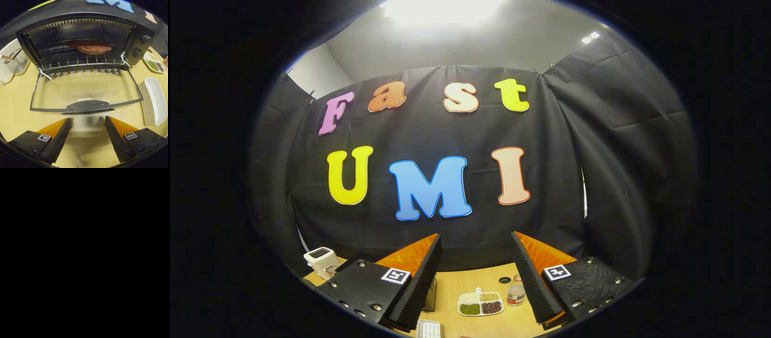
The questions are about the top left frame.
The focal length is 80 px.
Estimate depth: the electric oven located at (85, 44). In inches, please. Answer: The camera is 6.9 inches from the electric oven located at (85, 44).
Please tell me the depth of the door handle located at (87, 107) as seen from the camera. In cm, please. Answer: Close to 15.1 centimeters.
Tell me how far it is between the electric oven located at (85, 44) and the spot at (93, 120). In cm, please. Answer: Roughly 21.9 centimeters in a straight line.
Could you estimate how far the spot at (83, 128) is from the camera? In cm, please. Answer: About 14.3 centimeters from the camera.
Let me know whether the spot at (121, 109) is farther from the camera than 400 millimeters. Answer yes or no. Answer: no
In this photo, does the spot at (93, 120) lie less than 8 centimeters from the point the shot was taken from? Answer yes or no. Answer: no
